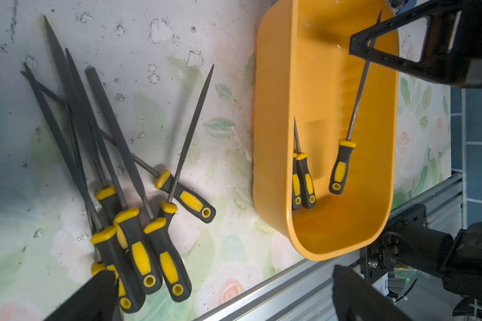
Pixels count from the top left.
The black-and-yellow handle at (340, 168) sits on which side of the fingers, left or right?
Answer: right
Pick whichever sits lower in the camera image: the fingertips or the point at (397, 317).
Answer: the point at (397, 317)
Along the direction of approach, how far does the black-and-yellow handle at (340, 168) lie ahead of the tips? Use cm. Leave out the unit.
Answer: 15.0
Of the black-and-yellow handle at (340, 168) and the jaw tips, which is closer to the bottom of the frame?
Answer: the jaw tips
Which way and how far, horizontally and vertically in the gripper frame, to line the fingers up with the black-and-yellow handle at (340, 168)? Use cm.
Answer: right by 12.9, down by 5.6
